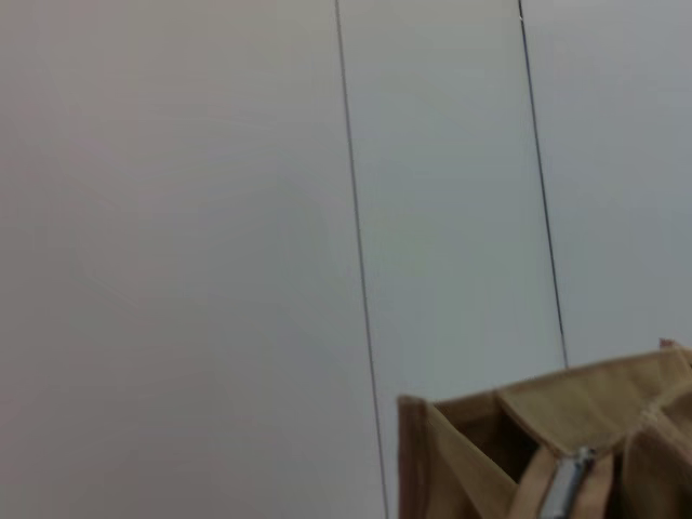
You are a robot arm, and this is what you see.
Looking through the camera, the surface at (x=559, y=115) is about 38.5 inches away.
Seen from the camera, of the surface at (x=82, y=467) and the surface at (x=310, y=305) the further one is the surface at (x=310, y=305).
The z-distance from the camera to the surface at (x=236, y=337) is 20.8 inches.
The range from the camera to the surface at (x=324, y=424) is 23.1 inches.
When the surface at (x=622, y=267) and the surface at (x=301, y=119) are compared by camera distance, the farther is the surface at (x=622, y=267).
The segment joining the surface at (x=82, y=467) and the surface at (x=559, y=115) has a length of 32.1 inches.
